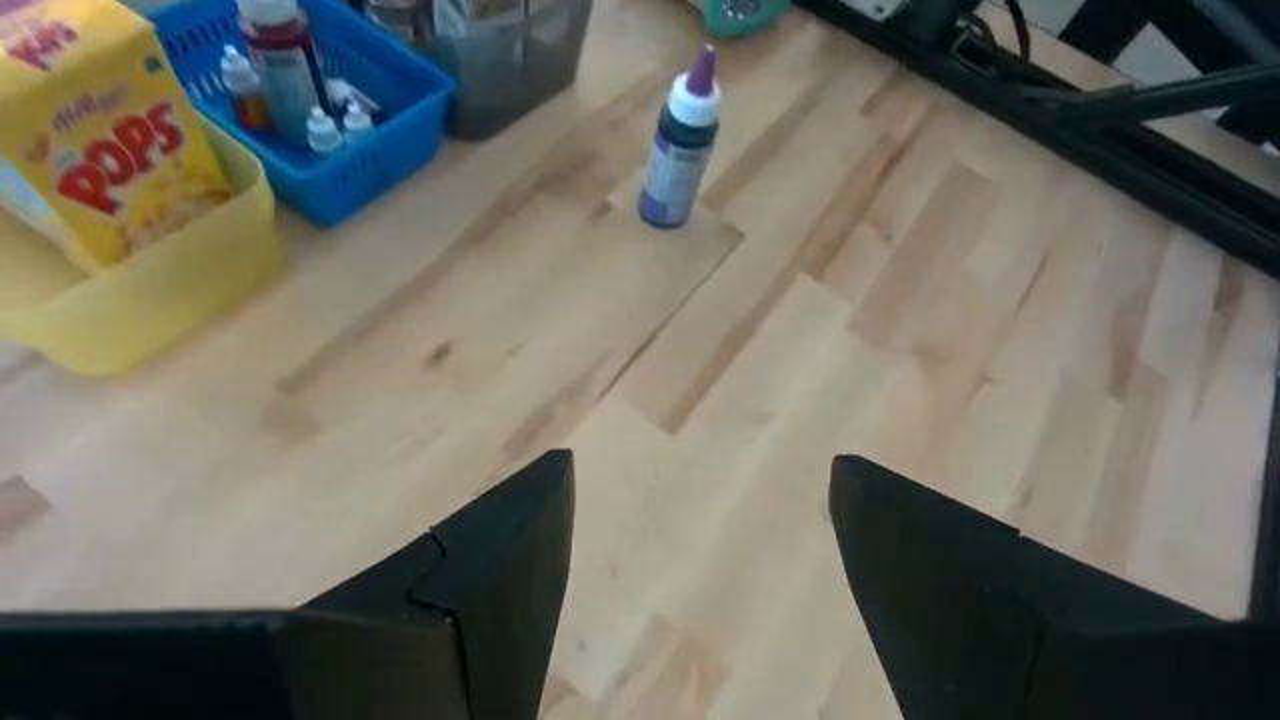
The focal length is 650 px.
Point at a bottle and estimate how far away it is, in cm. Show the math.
Location: (691, 113)
Endpoints: (659, 130), (713, 143)
Apparent size = √((713 − 659)² + (143 − 130)²) = 56 px
Physical size ≈ 3.2 cm
Distance = focal length × physical size ÷ apparent size = 650 × 3.2 ÷ 56 = 37.1 cm
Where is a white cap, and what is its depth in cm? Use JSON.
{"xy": [323, 129], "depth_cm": 36.1}
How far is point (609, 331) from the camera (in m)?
0.381
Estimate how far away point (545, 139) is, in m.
0.448
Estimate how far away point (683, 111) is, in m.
0.354
